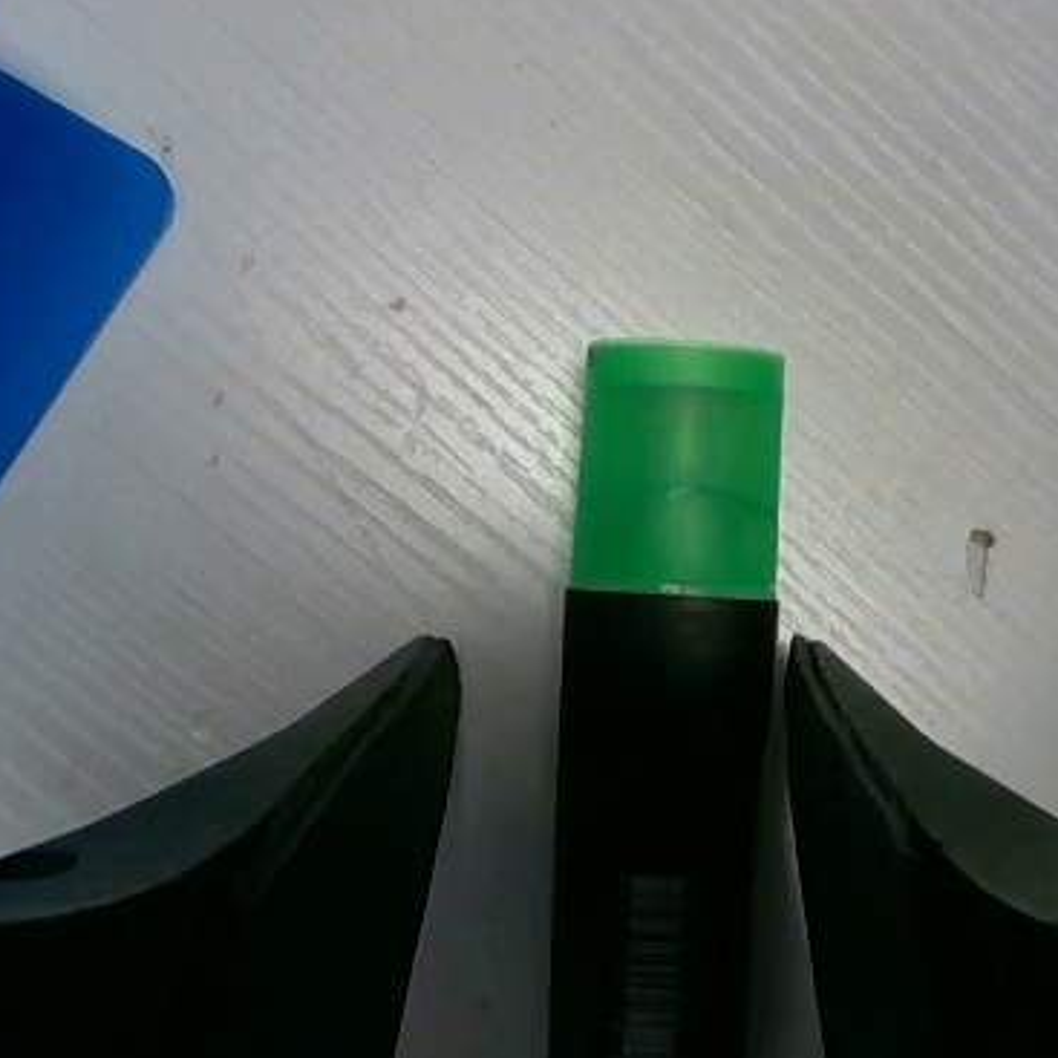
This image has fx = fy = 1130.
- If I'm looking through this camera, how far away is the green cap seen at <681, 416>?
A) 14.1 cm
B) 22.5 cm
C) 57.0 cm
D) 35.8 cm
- A
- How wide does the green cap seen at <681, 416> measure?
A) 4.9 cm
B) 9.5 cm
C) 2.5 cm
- C
